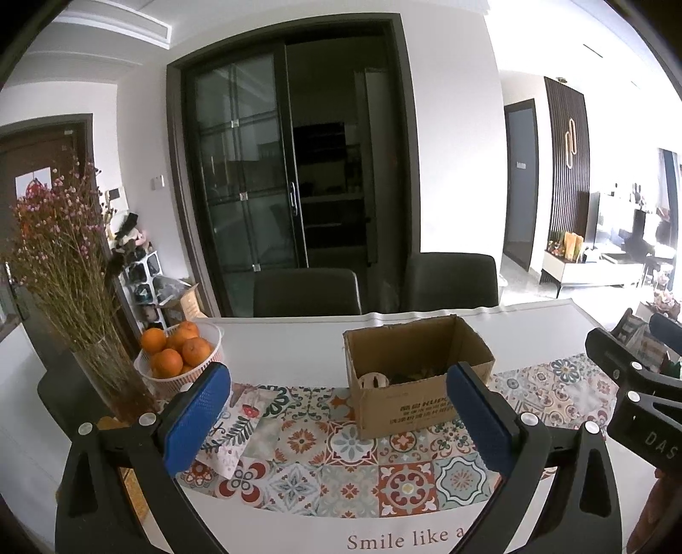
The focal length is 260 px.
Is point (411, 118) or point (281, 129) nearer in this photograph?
point (411, 118)

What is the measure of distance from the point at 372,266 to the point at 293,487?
64.68 inches

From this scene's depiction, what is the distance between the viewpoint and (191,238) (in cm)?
161.3

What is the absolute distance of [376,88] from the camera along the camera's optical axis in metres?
1.32

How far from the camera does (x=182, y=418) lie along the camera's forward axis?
0.07 meters

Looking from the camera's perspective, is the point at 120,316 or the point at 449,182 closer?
the point at 449,182

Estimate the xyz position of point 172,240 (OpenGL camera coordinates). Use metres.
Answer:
(-1.209, 0.364, -1.622)

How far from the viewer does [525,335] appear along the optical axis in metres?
0.61

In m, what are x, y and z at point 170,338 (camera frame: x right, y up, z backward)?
(-0.436, -0.126, -0.575)

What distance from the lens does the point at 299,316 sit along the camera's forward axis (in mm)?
877

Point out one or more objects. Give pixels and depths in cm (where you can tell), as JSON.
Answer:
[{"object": "patterned table runner", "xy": [336, 460], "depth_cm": 38.9}, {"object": "folded patterned cloth", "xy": [239, 421], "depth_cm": 41.6}, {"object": "open cardboard box", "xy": [420, 375]}]

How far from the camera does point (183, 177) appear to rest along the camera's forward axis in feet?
4.73

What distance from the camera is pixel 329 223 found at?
305.3 cm

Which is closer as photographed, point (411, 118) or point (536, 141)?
point (411, 118)

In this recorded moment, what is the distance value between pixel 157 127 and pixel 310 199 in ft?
6.33

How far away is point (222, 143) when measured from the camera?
1.42m

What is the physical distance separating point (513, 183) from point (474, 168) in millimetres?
2409

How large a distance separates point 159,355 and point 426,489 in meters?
0.61
